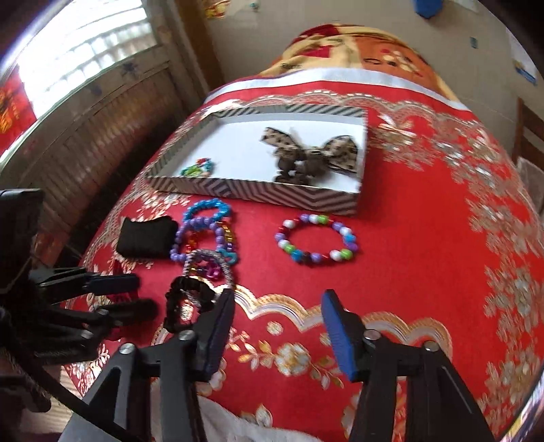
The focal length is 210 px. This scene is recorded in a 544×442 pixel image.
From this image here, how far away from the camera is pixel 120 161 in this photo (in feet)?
1.444

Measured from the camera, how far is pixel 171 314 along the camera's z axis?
0.182 metres

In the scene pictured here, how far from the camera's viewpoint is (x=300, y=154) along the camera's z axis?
255mm

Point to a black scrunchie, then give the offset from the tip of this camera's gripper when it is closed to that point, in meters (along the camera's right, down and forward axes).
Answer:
[184,305], offset (-0.092, 0.029, 0.063)

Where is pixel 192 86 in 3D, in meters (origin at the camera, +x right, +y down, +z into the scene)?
(-0.313, -0.596, 0.600)

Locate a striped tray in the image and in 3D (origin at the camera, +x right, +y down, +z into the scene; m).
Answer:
(258, 194), at (-0.018, -0.052, 0.233)

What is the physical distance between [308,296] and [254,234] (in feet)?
0.293

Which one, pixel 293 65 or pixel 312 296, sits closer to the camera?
pixel 312 296

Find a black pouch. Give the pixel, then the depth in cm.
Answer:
(146, 236), 22.4 cm

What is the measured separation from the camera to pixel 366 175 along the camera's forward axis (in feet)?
0.786

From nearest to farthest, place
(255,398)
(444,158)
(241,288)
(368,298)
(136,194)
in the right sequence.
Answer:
(255,398) → (368,298) → (241,288) → (444,158) → (136,194)

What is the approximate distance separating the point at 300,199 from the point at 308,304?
10.6cm

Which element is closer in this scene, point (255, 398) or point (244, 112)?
point (255, 398)

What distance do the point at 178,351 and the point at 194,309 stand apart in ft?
0.438

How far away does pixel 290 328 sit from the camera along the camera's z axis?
0.534ft

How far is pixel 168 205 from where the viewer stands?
0.290 meters

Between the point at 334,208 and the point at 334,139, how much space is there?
9.1 cm

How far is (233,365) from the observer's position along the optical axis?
0.153 metres

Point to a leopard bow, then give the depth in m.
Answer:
(309, 154), 0.253 m

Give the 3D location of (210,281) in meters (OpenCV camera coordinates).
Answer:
(-0.064, 0.040, 0.203)

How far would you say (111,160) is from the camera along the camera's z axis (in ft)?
1.353
